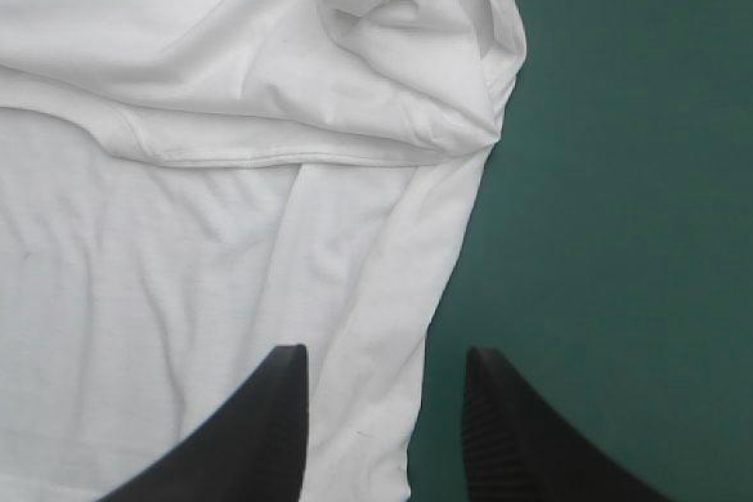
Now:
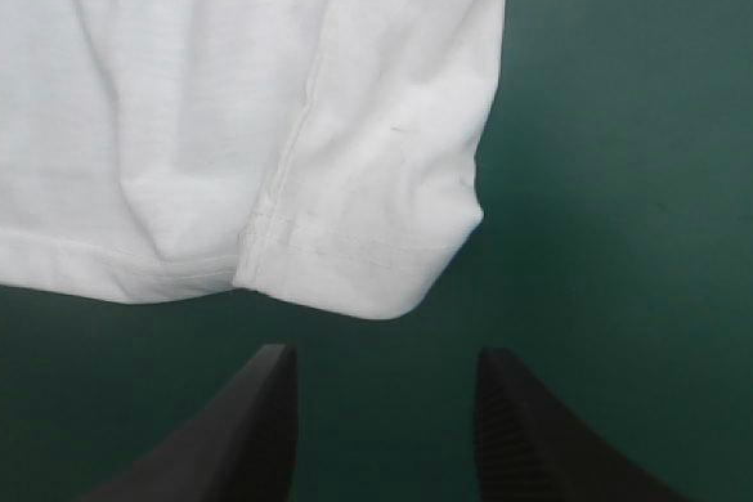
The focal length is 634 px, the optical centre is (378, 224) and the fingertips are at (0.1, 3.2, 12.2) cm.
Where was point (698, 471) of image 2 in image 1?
out of view
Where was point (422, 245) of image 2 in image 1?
out of view
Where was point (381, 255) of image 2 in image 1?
out of view
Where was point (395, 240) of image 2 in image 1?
out of view
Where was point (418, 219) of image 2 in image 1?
[372, 495]
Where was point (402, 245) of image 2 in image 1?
out of view
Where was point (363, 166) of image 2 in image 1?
[339, 458]
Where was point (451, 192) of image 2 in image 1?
[392, 477]
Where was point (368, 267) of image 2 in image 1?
out of view
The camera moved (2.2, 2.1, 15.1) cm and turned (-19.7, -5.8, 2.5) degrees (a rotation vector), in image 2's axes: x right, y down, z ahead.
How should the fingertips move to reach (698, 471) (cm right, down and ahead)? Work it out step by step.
Same point in image 1: out of view, so can't triangulate
Estimated depth ≈ 21.4 cm
Right of the camera ≈ 10.7 cm
Down from the camera ≈ 8.2 cm
Offset = (right, down, depth) − fingertips = (10.7, 8.2, 21.4) − (0.1, 3.2, 12.2) = (10.6, 5.0, 9.2) cm
Is that point where the fingertips would close? no
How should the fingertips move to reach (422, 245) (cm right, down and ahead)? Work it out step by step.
Same point in image 1: out of view, so can't triangulate
Estimated depth ≈ 20.1 cm
Right of the camera = (x − centre x) × depth / focal length = (422 − 378) × 20.1 / 634 = 1.4 cm
Down from the camera = (y − centre y) × depth / focal length = (245 − 224) × 20.1 / 634 = 0.7 cm
Offset = (right, down, depth) − fingertips = (1.4, 0.7, 20.1) − (0.1, 3.2, 12.2) = (1.3, -2.5, 7.9) cm
Is that point where the fingertips would close? no
